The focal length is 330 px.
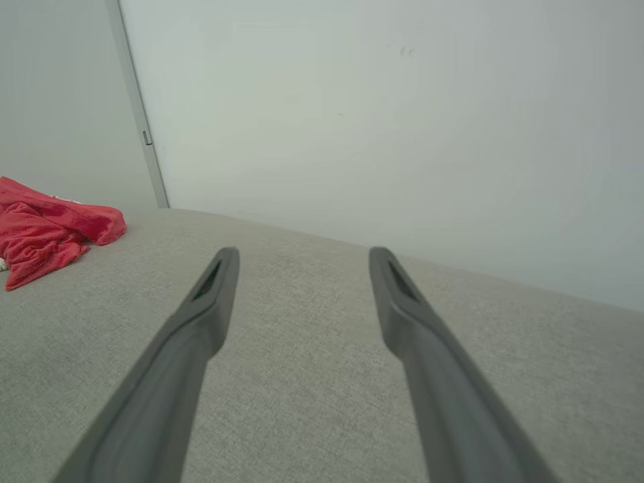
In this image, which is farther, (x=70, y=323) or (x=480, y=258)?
(x=480, y=258)

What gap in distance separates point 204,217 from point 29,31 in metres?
0.513

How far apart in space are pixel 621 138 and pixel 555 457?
0.400m

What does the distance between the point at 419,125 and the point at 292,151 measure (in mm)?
243

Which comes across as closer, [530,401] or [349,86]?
[530,401]

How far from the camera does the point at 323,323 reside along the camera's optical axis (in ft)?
0.974

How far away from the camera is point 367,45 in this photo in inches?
19.80

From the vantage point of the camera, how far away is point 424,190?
0.544 meters

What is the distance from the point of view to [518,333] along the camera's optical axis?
291 millimetres

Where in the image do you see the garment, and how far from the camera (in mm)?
[39,232], 408 mm

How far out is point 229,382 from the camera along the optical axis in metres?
0.240

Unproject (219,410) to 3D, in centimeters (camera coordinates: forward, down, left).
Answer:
(22.0, 11.6, 7.0)

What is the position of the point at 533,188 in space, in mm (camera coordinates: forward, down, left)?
(470, -74, -294)

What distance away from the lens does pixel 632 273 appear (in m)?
0.450

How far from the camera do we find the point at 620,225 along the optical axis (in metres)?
0.438

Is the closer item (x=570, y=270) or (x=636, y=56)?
(x=636, y=56)

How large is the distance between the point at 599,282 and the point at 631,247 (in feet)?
0.202

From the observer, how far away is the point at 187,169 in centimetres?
81.4
